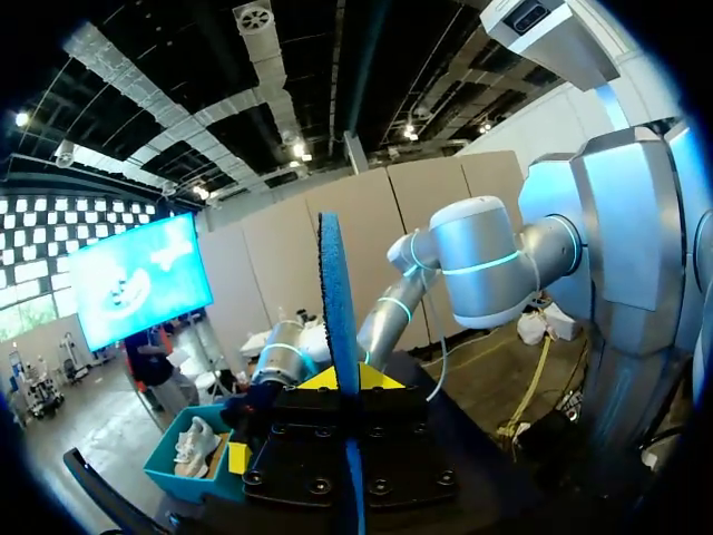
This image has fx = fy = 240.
direct distance the surface at <266, 396>–the surface at <537, 365>	2.05 m
camera proximity the surface at <537, 365> vs the surface at <198, 225>	the surface at <537, 365>
the surface at <223, 278> depth from viewpoint	2.27 m
the surface at <266, 396> camera depth	0.31 m
the surface at <168, 259> z-depth	1.14 m
depth order the surface at <451, 453> vs the surface at <194, 288> - farther	the surface at <194, 288>
point-to-point distance the surface at <223, 278>–the surface at <198, 225>	7.31 m
